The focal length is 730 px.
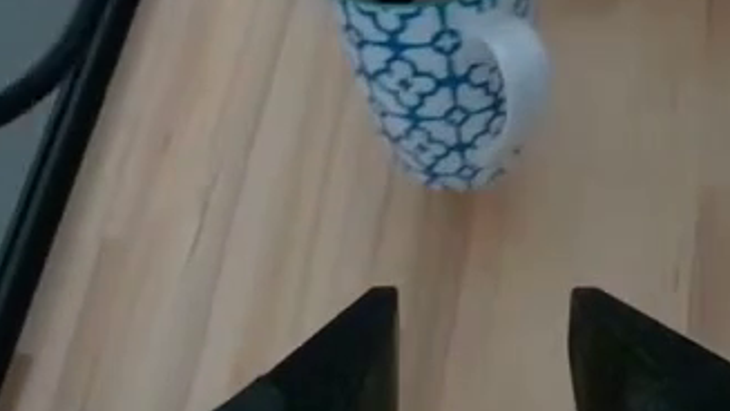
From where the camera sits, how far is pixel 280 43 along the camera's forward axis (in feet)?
1.570

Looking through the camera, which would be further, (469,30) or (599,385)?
(469,30)

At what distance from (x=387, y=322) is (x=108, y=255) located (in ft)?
1.318

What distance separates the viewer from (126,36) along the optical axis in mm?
536

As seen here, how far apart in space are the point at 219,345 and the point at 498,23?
0.236 meters

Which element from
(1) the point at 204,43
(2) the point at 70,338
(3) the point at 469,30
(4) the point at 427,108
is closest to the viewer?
(3) the point at 469,30

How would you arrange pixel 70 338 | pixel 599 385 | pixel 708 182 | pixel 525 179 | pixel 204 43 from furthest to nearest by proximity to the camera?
pixel 204 43 → pixel 70 338 → pixel 525 179 → pixel 708 182 → pixel 599 385

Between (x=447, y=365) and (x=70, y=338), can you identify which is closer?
(x=447, y=365)

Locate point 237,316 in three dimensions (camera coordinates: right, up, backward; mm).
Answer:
(-69, -61, -407)

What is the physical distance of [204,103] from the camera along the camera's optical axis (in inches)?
18.95

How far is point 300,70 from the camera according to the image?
462 mm

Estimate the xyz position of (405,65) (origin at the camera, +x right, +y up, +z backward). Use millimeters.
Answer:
(16, 54, -280)

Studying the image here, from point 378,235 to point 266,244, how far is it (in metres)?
0.068

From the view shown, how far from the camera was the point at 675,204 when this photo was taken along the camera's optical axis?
1.105 feet

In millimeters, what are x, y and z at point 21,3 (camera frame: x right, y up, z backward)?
(-960, 568, -2112)

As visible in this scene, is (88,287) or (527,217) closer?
(527,217)

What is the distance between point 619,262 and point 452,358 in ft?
0.305

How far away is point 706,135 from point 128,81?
0.379 m

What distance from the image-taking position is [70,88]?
1.663 ft

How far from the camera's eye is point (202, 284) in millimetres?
425

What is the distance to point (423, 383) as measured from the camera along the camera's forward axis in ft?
1.152

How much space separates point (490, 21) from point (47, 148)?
0.340m

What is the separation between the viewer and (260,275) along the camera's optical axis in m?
0.411
